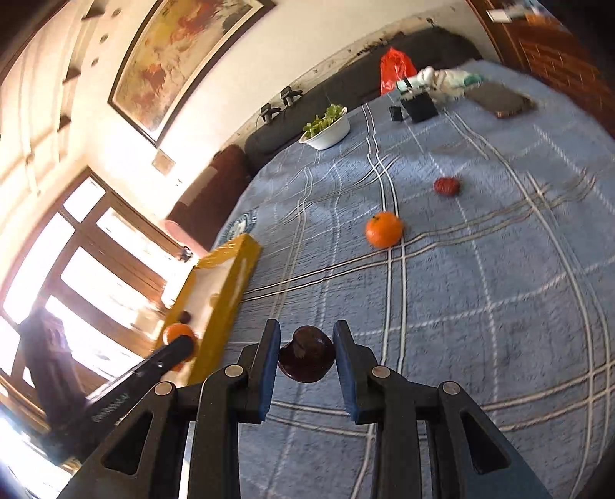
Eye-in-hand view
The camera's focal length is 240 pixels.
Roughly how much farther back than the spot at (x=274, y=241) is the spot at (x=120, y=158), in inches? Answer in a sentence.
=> The depth of the spot at (x=120, y=158) exceeds that of the spot at (x=274, y=241) by 67.8 inches.
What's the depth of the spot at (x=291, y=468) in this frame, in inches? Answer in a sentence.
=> From the look of it, the spot at (x=291, y=468) is 5.5 inches from the camera.
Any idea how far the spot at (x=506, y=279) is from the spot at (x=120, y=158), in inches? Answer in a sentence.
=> In the real scene, the spot at (x=506, y=279) and the spot at (x=120, y=158) are separated by 138.3 inches, point to point.
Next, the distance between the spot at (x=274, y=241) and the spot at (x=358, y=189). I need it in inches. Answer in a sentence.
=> The Euclidean distance from the spot at (x=274, y=241) to the spot at (x=358, y=189) measures 6.7 inches.
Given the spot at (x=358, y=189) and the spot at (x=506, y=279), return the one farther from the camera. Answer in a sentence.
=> Of the spot at (x=358, y=189) and the spot at (x=506, y=279), the camera is farther from the spot at (x=358, y=189).
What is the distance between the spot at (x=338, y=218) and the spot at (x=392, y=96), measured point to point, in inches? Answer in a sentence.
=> The 3D distance between the spot at (x=338, y=218) and the spot at (x=392, y=96) comes to 17.7 inches.
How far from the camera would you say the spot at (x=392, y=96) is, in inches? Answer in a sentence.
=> The estimated depth of the spot at (x=392, y=96) from the camera is 18.6 inches.
